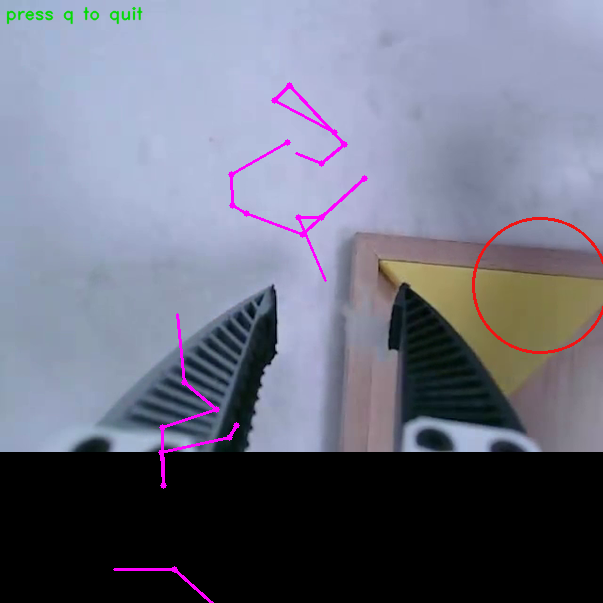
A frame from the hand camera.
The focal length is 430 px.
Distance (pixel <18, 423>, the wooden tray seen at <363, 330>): 13.0 centimetres.
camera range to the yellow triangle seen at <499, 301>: 15.5 centimetres.
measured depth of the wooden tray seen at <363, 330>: 15.6 centimetres.
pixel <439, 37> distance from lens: 17.3 centimetres.
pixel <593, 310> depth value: 15.8 centimetres.
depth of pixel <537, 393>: 15.9 centimetres.
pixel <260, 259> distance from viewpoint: 16.4 centimetres.
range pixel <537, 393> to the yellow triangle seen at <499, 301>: 3.8 centimetres.
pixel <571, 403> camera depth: 16.0 centimetres.
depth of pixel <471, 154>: 17.0 centimetres.
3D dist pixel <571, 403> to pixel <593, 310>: 3.6 centimetres.
